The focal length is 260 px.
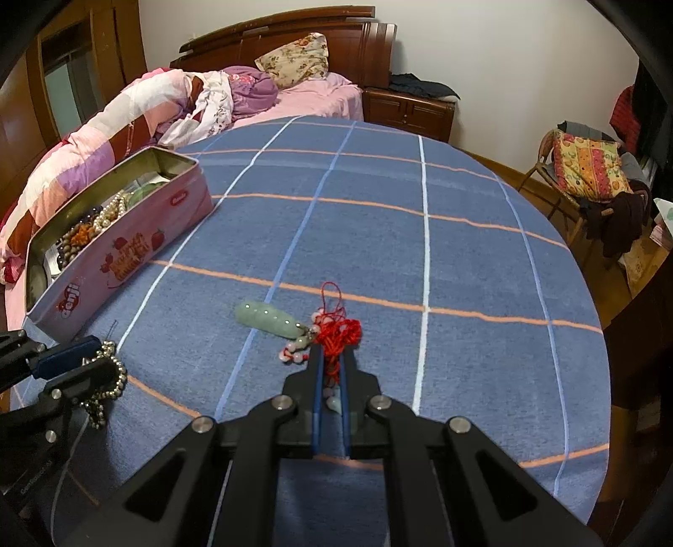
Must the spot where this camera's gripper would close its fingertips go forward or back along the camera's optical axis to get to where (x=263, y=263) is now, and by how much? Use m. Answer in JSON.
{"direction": "forward", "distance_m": 0.038}

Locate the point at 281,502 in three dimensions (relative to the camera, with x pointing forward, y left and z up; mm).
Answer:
(83, 21, -94)

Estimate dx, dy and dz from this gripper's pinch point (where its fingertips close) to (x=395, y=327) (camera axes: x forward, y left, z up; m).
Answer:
(0.008, -0.035, 0.015)

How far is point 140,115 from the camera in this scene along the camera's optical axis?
54.8 centimetres

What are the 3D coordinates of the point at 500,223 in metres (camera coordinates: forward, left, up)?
(0.181, -0.148, 0.055)

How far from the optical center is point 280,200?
0.686ft

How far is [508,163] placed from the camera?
1.388 m

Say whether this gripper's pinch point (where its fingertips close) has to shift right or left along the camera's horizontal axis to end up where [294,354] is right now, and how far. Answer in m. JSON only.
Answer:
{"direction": "left", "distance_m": 0.018}

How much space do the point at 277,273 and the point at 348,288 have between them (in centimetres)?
4.6

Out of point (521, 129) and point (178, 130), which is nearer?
point (178, 130)

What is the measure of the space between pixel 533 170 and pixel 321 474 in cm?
130.6

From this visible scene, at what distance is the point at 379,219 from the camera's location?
189 mm

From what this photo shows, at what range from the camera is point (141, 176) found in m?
0.240

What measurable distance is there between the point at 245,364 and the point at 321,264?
0.078 m

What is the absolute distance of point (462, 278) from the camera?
6.04 inches

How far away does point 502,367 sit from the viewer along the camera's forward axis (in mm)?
114

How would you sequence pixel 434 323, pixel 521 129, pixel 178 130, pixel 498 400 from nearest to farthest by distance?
1. pixel 498 400
2. pixel 434 323
3. pixel 178 130
4. pixel 521 129

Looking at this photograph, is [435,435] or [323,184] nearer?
[435,435]

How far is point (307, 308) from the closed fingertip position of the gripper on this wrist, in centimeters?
3.3

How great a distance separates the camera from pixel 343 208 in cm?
19.8

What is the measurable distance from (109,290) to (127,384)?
3.37 inches

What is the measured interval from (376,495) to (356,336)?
0.266 feet

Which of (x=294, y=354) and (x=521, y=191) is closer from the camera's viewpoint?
(x=294, y=354)

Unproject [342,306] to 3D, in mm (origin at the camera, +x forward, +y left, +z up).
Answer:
(146, -8, -11)

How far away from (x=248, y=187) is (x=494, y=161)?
1.952 meters

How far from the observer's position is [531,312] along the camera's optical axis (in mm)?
131

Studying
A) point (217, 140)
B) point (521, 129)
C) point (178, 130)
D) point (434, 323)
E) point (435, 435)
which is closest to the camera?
point (435, 435)
